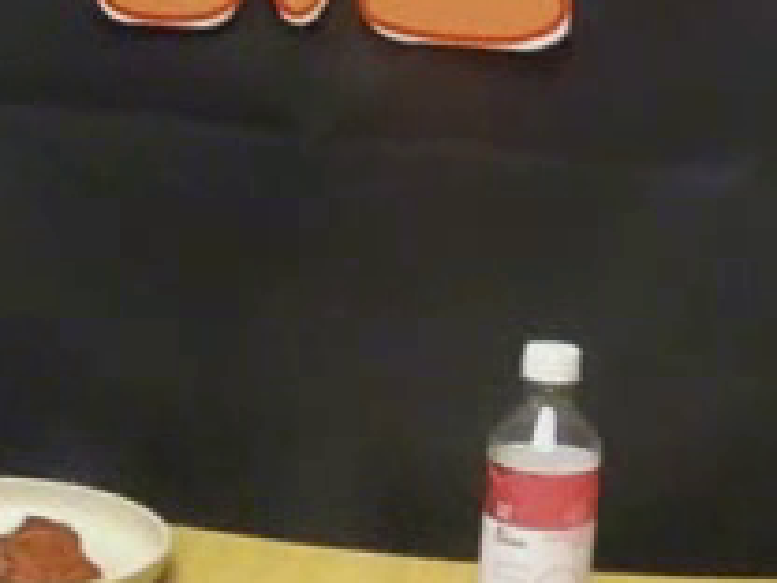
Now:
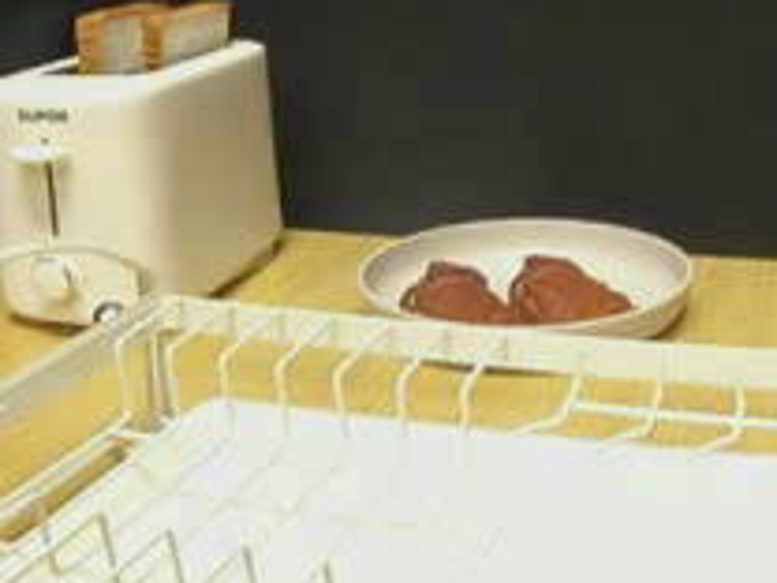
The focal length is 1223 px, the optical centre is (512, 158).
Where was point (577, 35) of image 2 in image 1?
[111, 296]
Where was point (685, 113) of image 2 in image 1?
[209, 386]
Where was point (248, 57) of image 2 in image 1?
out of view
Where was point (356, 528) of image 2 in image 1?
out of view
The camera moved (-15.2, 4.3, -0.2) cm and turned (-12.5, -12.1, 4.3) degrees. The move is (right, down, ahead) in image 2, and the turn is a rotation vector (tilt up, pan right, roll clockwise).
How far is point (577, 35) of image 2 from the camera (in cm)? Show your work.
Match in image 1: (111, 296)
Lens distortion: too large to triangulate
Depth ≈ 91.1 cm
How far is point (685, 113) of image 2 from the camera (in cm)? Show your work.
Match in image 1: (209, 386)
Lens distortion: too large to triangulate
Depth ≈ 89.4 cm
